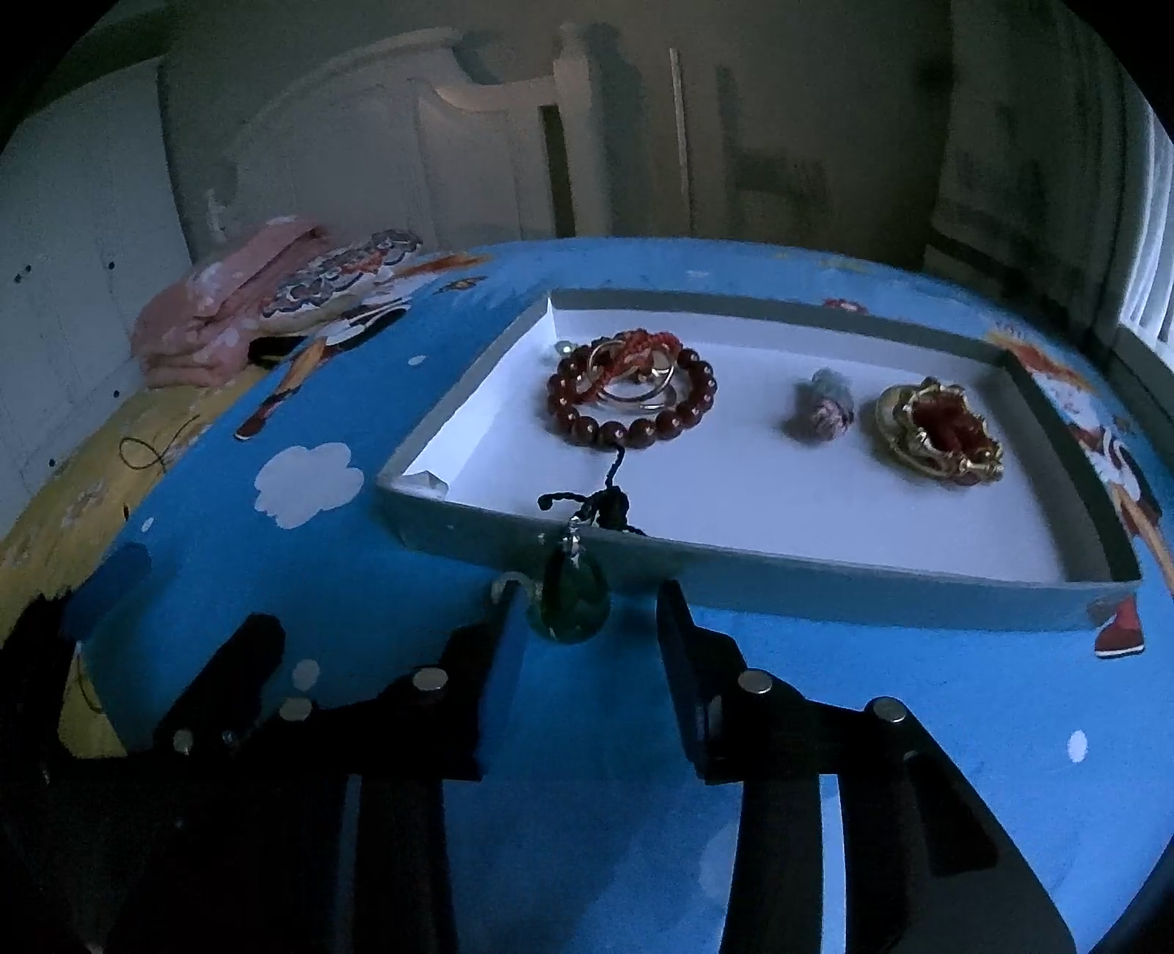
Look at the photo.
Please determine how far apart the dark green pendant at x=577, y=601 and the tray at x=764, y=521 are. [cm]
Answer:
About 7.4 cm.
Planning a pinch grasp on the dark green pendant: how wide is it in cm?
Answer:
About 1.8 cm.
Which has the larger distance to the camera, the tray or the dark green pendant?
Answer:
The tray.
